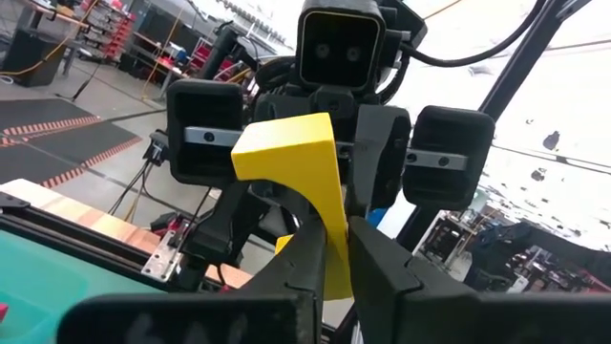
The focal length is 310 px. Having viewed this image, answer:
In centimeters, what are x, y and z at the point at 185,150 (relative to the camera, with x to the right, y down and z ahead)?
(-7.3, -1.4, 18.3)

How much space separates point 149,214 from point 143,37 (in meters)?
3.710

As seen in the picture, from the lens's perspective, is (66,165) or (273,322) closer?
(273,322)

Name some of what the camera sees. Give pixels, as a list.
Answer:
- yellow block (331, 250)

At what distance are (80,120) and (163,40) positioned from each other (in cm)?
226.5

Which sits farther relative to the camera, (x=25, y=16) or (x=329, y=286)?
(x=25, y=16)

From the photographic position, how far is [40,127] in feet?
8.505

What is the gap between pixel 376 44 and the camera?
175mm

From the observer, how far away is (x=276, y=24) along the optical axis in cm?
465.1

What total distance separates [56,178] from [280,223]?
194.5 centimetres

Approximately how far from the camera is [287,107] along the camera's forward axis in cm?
16.3

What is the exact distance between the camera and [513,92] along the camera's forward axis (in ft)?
1.878

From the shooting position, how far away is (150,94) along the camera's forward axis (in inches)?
194.85

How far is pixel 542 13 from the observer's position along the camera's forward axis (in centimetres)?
55.9

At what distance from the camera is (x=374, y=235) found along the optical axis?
3.44 inches

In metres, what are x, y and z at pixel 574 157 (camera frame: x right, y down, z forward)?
(3.045, -0.203, 3.501)

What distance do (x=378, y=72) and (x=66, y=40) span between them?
459.2 cm

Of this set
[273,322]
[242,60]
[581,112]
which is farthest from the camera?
[581,112]
